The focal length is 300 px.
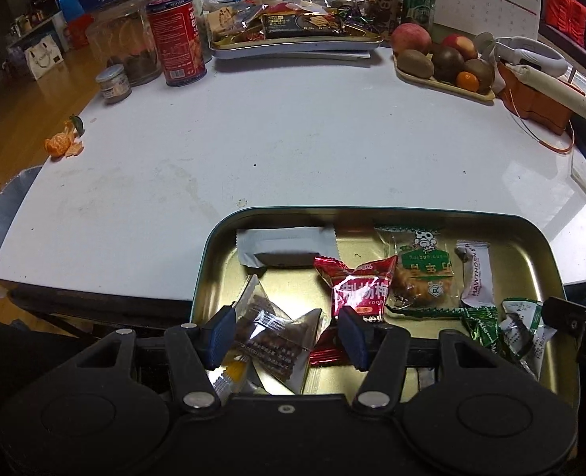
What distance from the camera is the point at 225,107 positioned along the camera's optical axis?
1.226 ft

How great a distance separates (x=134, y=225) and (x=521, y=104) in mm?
608

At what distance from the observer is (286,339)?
0.176m

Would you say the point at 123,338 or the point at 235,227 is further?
the point at 235,227

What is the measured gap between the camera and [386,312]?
0.689ft

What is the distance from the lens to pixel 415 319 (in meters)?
0.205

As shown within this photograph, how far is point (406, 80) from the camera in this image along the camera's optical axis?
1.368 feet

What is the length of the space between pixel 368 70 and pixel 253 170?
0.298 metres

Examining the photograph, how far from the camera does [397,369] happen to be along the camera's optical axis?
7.2cm

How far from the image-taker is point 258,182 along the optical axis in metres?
0.292

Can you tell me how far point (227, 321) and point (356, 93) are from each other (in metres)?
0.376

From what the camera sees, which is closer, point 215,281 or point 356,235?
point 215,281

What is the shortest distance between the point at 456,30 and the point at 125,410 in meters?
0.703

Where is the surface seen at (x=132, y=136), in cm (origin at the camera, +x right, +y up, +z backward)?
(-22.5, 14.5, -35.6)

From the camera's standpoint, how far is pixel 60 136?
1.100ft

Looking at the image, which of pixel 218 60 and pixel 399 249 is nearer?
pixel 399 249

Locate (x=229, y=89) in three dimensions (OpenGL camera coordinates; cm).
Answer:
(-9.5, 22.7, -40.3)

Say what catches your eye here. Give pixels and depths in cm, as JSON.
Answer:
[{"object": "green-printed cookie packet", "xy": [424, 278], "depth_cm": 20.2}, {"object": "green-rimmed metal tin", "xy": [404, 211], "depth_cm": 22.5}, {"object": "white Hawthorn bar", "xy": [478, 274], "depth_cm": 20.9}, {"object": "red packet", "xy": [360, 290], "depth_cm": 18.5}, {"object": "peeled tangerine", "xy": [62, 143], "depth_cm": 33.8}]
